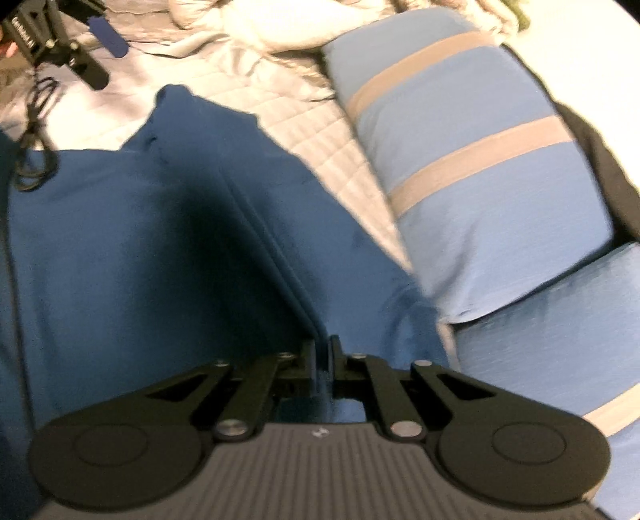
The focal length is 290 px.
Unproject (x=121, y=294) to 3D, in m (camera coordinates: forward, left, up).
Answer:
(0.157, 0.122, -0.013)

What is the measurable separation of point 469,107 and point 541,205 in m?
0.167

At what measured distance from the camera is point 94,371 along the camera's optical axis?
0.429ft

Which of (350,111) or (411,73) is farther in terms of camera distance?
(350,111)

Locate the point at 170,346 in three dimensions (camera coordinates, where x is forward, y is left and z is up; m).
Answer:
(0.165, 0.091, -0.045)

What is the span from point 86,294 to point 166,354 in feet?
0.208

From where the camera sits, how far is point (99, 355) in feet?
0.447

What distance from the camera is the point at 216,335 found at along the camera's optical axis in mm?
178

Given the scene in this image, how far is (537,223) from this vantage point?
292mm

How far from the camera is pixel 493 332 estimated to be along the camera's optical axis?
0.317 m

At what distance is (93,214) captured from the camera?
15.9 centimetres

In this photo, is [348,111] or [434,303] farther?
[348,111]

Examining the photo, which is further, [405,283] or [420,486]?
[405,283]

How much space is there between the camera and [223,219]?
21.2cm

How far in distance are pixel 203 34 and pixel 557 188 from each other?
0.535 meters

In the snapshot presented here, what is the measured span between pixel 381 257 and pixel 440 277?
0.098m

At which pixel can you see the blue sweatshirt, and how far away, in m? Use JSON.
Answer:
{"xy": [168, 248], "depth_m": 0.185}

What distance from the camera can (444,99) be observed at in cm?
35.5
